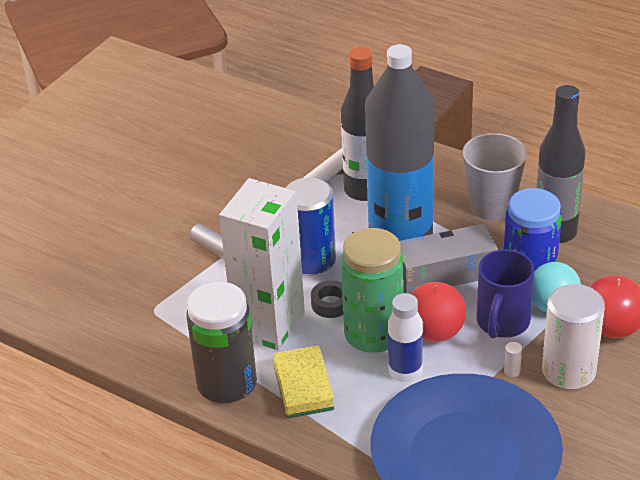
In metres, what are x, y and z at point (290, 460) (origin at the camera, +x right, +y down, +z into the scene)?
(-0.035, 0.259, 1.646)

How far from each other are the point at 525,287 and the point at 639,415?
0.675 ft

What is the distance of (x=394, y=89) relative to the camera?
1730 mm

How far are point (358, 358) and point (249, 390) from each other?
5.80 inches

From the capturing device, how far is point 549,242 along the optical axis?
1.803 m

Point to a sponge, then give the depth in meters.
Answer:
(303, 382), 1.704 meters

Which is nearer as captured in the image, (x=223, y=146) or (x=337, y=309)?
(x=337, y=309)

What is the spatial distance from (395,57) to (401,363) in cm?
37.3

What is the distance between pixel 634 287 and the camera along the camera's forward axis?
5.700 feet

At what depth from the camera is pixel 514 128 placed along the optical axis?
143.39 inches

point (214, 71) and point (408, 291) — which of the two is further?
point (214, 71)

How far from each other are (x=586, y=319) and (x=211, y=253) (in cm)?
55.0

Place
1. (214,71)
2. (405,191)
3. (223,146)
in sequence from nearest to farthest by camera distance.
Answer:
1. (405,191)
2. (223,146)
3. (214,71)

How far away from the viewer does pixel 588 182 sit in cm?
346.5

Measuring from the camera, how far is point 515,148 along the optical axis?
6.341ft

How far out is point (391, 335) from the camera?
5.536 feet

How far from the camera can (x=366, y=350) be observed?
1.761 meters

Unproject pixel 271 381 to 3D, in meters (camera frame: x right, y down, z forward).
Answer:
(-0.060, 0.176, 1.740)
